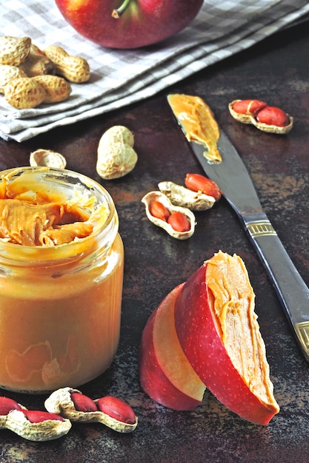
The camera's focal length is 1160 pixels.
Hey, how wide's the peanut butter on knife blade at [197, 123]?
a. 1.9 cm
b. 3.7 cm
a
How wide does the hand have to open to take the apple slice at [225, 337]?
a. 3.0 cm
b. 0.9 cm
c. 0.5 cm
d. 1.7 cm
a
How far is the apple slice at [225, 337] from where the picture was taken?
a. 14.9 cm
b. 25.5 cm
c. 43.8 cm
c
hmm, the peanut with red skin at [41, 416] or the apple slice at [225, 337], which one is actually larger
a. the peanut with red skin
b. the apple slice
b
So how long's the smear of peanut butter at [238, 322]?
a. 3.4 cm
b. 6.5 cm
b
